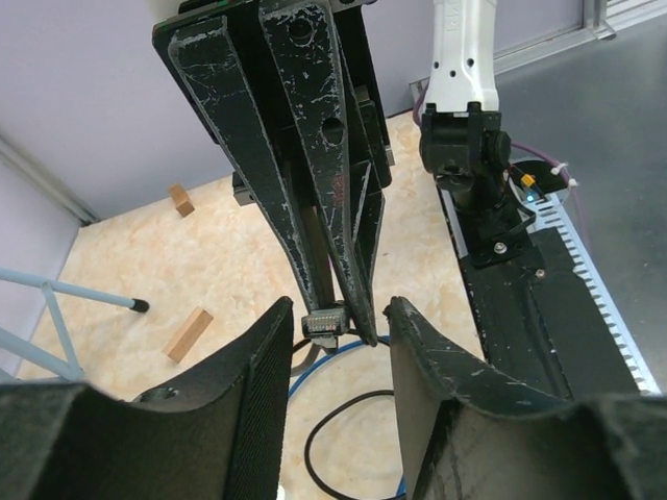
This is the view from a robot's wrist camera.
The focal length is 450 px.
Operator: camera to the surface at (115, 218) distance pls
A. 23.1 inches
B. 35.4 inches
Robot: B
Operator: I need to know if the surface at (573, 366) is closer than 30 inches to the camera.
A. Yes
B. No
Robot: A
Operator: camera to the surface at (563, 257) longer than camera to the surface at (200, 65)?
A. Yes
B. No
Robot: A
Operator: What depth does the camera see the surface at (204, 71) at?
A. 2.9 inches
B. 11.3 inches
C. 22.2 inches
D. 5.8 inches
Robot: D
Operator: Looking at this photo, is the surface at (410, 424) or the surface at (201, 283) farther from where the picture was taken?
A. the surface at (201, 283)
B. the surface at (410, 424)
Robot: A
